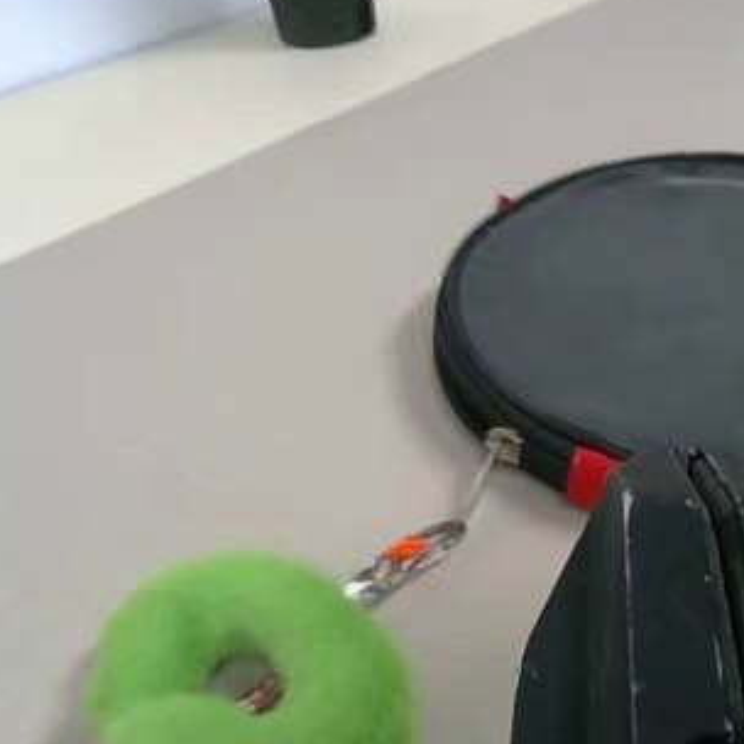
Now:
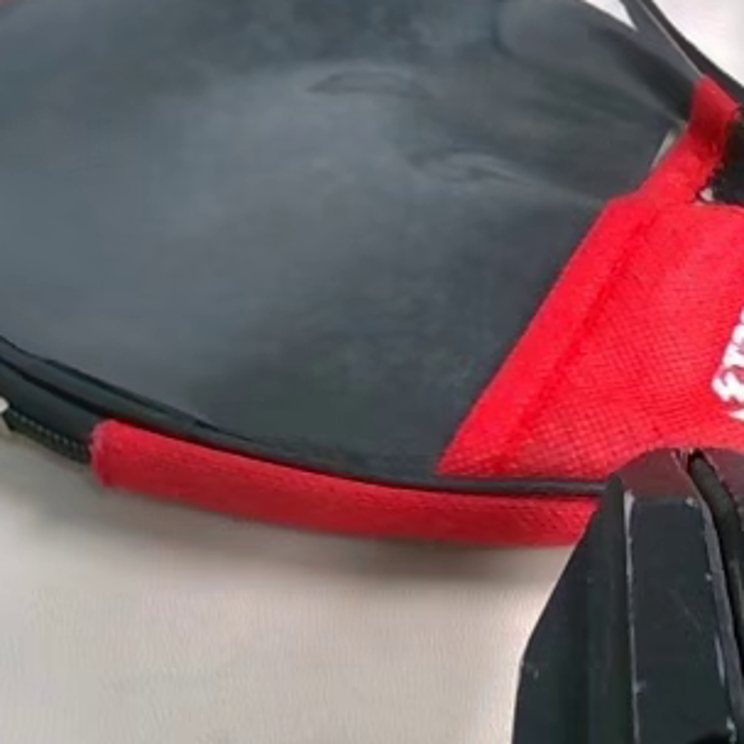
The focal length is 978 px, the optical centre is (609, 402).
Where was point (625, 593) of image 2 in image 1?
on the gripper
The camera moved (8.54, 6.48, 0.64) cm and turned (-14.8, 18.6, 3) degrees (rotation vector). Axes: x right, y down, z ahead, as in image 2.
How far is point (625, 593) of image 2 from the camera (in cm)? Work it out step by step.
In image 1: it moves with the camera, so can't triangulate
Estimated depth ≈ 6.9 cm
